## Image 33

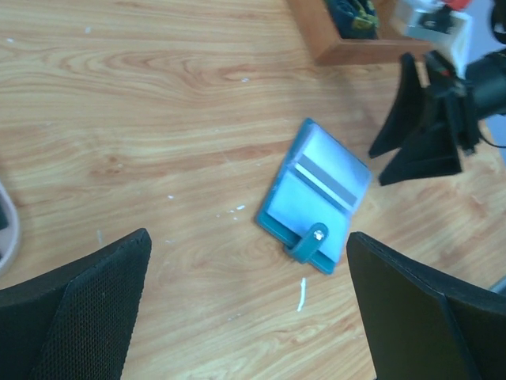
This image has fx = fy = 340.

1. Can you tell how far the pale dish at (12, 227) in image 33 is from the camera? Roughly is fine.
About 23cm.
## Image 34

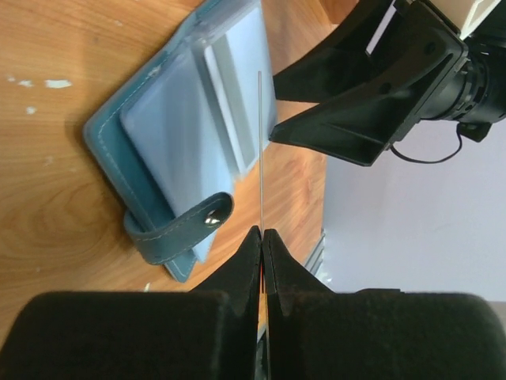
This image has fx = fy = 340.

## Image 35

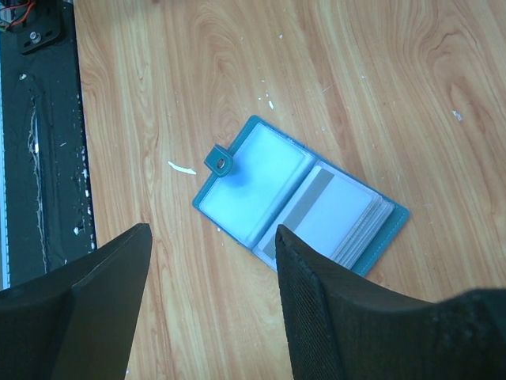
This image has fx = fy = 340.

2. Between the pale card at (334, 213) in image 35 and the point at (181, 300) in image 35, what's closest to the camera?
Pretty sure it's the pale card at (334, 213) in image 35.
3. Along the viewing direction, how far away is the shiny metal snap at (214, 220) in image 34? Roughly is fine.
Around 15cm.
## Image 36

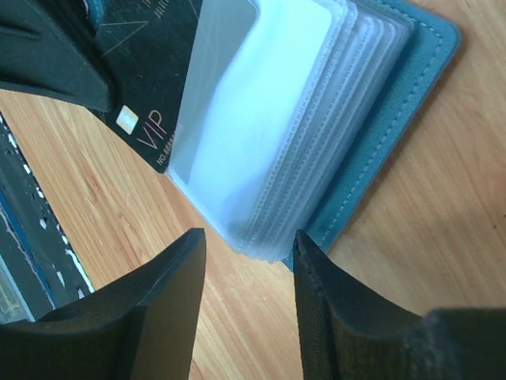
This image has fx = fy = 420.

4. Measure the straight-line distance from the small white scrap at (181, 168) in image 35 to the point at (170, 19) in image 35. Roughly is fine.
Around 17cm, point to point.
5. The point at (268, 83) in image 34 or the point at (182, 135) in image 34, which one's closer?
The point at (182, 135) in image 34 is nearer.
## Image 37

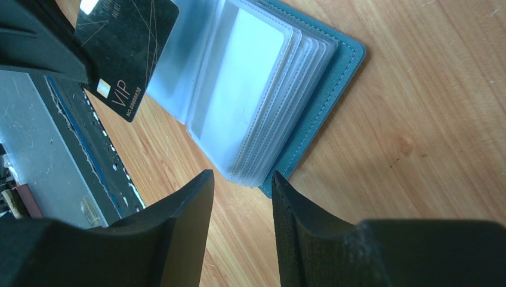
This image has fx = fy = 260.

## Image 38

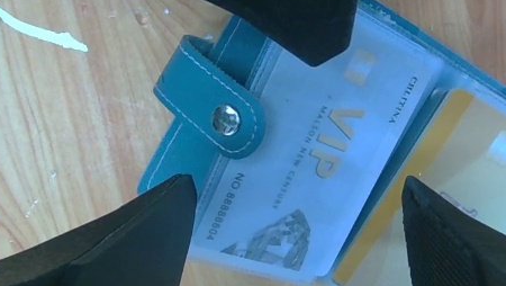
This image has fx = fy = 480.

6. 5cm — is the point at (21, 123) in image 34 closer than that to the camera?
Nope.
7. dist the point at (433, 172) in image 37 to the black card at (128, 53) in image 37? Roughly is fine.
17cm or so.
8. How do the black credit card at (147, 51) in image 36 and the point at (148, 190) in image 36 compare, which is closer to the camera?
The black credit card at (147, 51) in image 36 is in front.
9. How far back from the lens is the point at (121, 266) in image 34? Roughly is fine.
Roughly 15cm.
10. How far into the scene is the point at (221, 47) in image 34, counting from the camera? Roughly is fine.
It's roughly 18cm from the lens.
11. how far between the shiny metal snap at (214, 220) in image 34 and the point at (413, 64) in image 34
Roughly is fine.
About 16cm apart.
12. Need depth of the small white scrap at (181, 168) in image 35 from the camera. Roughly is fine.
34cm, roughly.
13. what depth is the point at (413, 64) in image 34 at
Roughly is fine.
Somewhere near 21cm.
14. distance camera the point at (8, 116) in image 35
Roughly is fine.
It's 40cm away.
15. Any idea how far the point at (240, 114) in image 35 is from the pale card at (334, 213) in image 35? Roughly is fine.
~13cm
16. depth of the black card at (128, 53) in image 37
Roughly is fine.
The black card at (128, 53) in image 37 sits about 15cm away.
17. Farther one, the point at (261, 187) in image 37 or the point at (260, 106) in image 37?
the point at (261, 187) in image 37
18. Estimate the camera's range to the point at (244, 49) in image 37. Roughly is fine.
Approximately 13cm.
